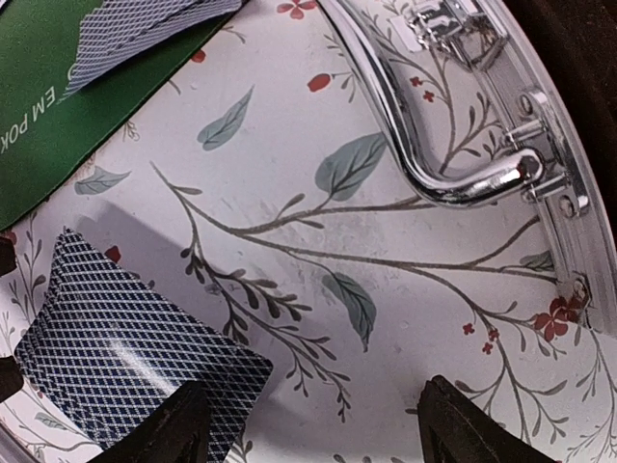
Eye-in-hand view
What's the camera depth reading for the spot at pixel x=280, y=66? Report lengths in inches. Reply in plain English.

4 inches or so.

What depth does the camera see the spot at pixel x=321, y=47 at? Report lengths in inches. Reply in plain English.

Maybe 4 inches.

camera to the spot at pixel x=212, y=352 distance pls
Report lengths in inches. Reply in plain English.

I'd say 4 inches.

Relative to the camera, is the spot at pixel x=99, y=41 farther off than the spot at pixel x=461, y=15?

yes

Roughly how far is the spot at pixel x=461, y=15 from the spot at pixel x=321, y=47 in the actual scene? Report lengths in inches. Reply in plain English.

Approximately 2 inches.

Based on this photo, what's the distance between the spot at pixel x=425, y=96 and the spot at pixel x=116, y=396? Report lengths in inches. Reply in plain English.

Just about 6 inches.

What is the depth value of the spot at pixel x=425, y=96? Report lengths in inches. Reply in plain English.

4 inches or so.

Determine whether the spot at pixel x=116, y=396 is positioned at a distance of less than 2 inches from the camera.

no

